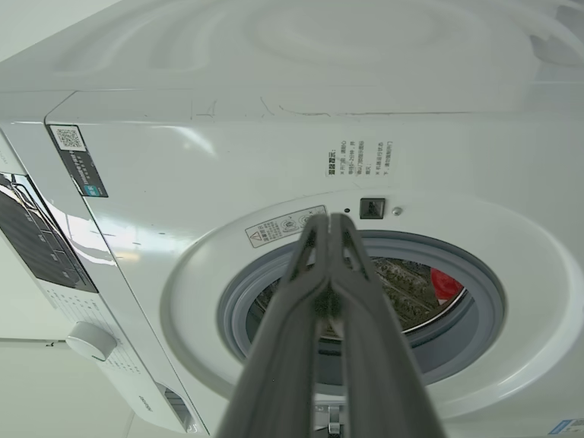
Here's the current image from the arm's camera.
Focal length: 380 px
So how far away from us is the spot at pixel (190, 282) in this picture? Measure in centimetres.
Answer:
41.2 cm
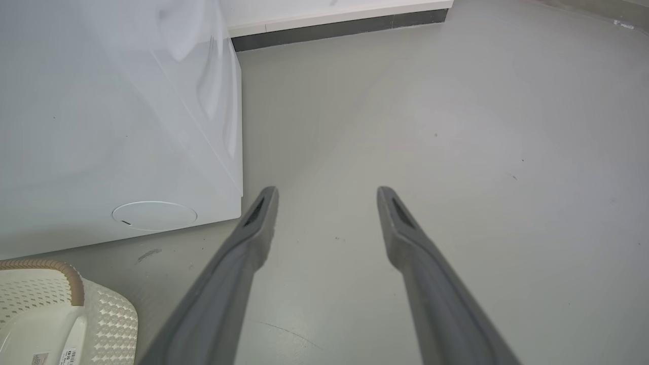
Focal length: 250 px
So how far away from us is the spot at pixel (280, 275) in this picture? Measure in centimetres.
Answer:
42.2 cm
